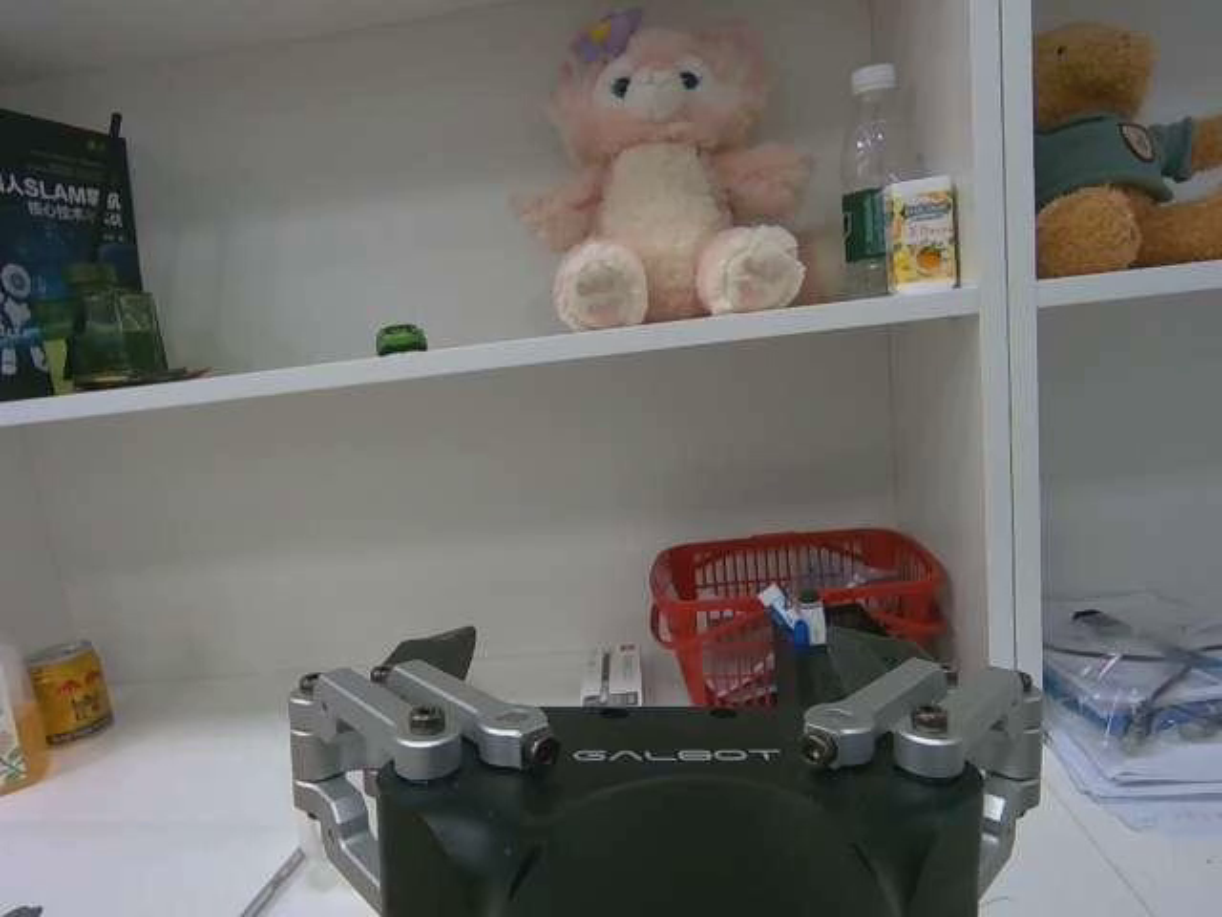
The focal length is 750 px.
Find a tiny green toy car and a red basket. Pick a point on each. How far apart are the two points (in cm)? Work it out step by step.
Tiny green toy car: at (400, 339), depth ≈ 59.6 cm
Red basket: at (795, 608), depth ≈ 57.8 cm
Gap across the image ≈ 37.4 cm
Depth gap = 59.6 - 57.8 = 1.8 cm
Total distance = sqrt(gap across the image^2 + depth gap^2) = sqrt(37.4^2 + 1.8^2) = 37.4 cm
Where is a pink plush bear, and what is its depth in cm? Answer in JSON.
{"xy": [665, 178], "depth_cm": 61.6}
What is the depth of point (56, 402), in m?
0.583
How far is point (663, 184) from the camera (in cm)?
61.5
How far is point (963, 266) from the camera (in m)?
0.535
